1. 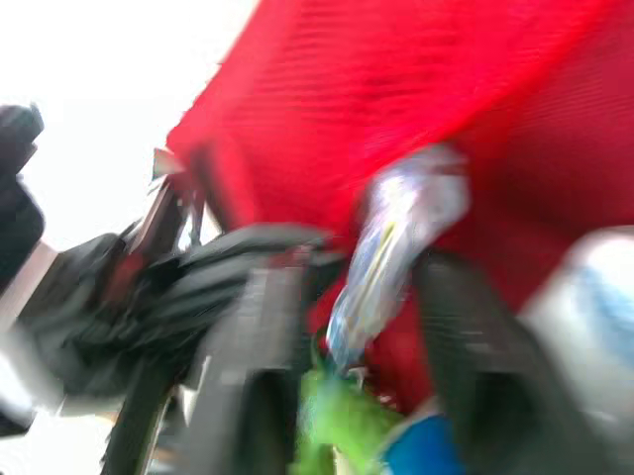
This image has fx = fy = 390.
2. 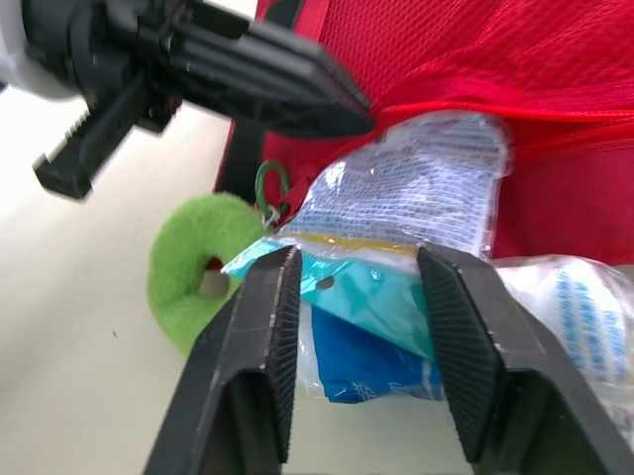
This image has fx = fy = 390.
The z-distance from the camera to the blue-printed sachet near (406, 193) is 11 cm.
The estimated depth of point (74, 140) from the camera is 12 cm.
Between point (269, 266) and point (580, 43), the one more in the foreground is point (269, 266).
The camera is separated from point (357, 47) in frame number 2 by 16 cm.
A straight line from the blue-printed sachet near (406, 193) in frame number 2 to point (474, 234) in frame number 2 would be 2 cm long.
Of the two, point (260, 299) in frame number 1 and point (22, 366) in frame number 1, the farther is point (22, 366) in frame number 1.
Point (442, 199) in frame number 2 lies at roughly 11 cm from the camera.
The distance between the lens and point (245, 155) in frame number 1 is 14 cm.
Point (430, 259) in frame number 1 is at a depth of 8 cm.
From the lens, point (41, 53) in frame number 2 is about 12 cm away.
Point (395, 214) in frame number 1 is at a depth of 9 cm.
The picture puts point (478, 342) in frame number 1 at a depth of 6 cm.
